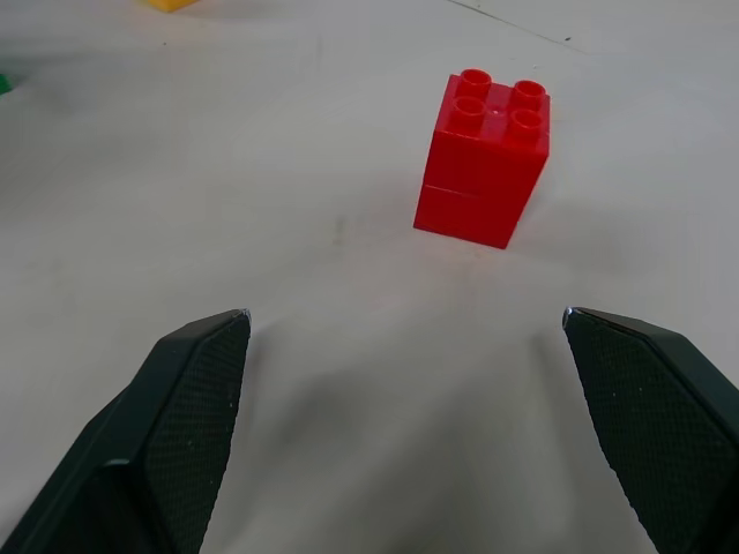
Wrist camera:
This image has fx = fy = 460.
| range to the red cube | 12.2 centimeters |
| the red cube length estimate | 4.7 centimeters |
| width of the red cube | 3.0 centimeters |
